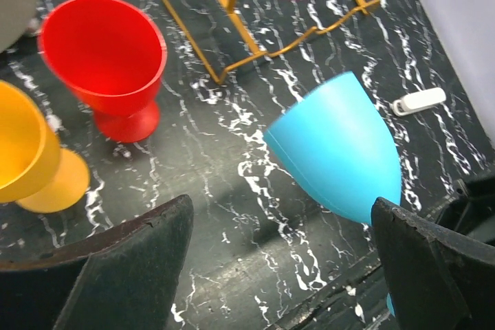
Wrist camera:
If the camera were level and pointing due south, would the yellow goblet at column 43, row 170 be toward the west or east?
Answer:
east
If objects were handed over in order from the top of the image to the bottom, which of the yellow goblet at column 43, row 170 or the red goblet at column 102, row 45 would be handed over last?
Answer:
the yellow goblet
